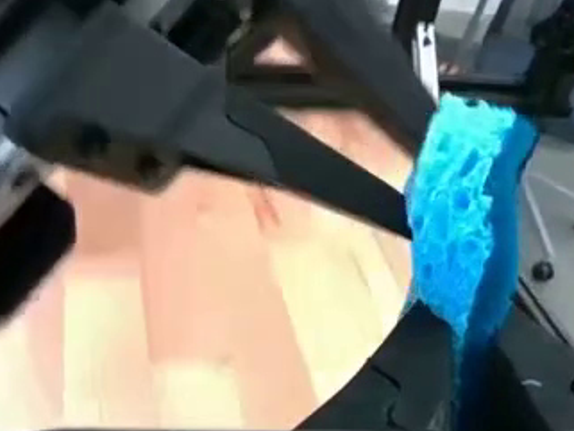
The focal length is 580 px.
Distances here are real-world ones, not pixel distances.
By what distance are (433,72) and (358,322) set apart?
0.404 metres

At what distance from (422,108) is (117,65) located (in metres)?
0.063

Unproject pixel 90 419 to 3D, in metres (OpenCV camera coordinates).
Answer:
(-0.111, 0.118, 0.364)

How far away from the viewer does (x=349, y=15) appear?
0.125 m

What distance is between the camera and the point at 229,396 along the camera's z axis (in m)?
0.382

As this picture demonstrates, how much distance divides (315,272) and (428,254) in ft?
1.294

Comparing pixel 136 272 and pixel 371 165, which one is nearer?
pixel 136 272

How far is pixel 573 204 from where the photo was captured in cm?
196.2

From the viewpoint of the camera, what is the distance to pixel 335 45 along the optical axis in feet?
0.405

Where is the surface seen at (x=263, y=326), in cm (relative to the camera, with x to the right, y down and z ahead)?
(-1.4, 8.0, 43.1)

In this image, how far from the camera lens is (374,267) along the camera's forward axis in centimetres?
49.6

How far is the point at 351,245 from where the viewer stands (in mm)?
514

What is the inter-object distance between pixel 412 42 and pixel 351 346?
0.434 m

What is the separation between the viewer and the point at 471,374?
0.080 m

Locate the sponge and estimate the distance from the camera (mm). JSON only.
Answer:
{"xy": [460, 226], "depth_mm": 86}

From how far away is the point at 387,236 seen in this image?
53.0 centimetres

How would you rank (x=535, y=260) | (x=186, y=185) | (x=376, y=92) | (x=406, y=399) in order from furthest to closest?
(x=535, y=260), (x=186, y=185), (x=376, y=92), (x=406, y=399)
